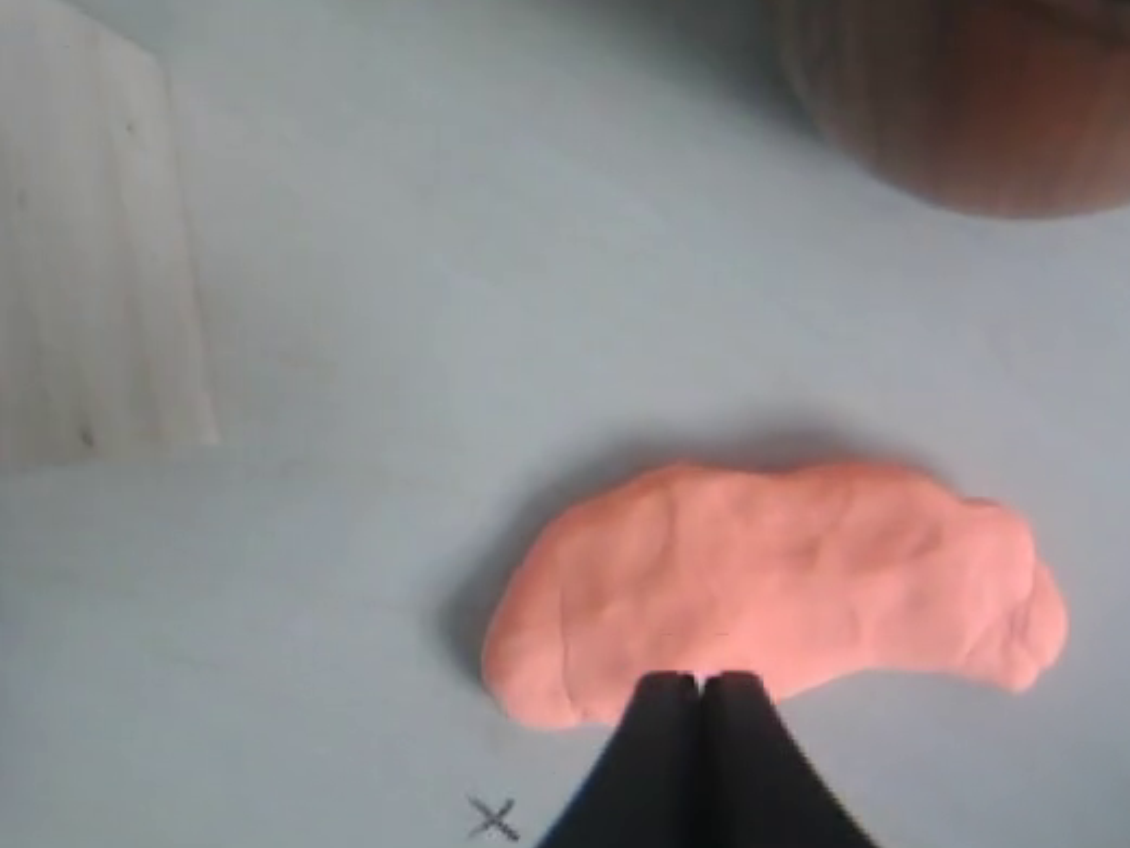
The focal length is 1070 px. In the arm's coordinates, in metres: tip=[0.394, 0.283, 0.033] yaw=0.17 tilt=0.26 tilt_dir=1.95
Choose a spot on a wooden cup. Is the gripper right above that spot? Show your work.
Wooden cup: at (1042, 87)
Spot straight below the gripper: (711, 646)
Error right in the image ≈ 0.030 m
Error up in the image ≈ 0.070 m
Image right, in the arm's axes = (cos(yaw), sin(yaw)) = (cos(0.17), sin(0.17)) = (0.986, 0.169)
Image up, in the arm's axes = (-sin(yaw), cos(yaw)) = (-0.169, 0.986)
Move = error right × image right + error up × image up = 0.030 × (0.986, 0.169) + 0.070 × (-0.169, 0.986) = (0.018, 0.074) m
Target = tip + move = (0.394, 0.283) + (0.018, 0.074) = (0.412, 0.357) m
Length of the move = √(0.018² + 0.074²) = 0.076 m
Lined up (within 0.02 m)? 0.076 ≥ 0.02, so no
